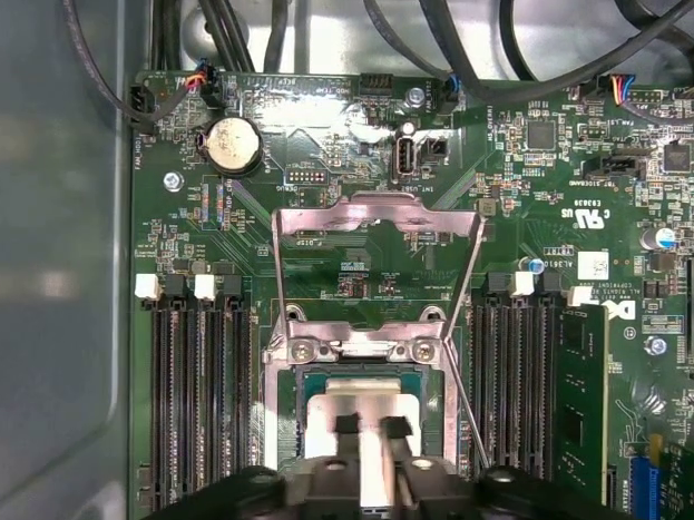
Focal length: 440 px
1. What depth does the camera see the point at (301, 422) at, in mm? A rough figure will do. Number only.
170
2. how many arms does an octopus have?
eight
3. The spot at pixel (577, 21) is how far from the camera, in mm? A rough figure will do. Number only.
196
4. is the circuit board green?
yes, it's green
5. distance camera the green memory stick at (579, 404)
I need it in mm. A rough figure will do. Number only.
157
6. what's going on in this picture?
a dark gripper is reaching over a green computer motherboard, with a metal cpu socket frame in the middle, memory slots on both sides and cables along the top.
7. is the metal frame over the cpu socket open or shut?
it's swung open.
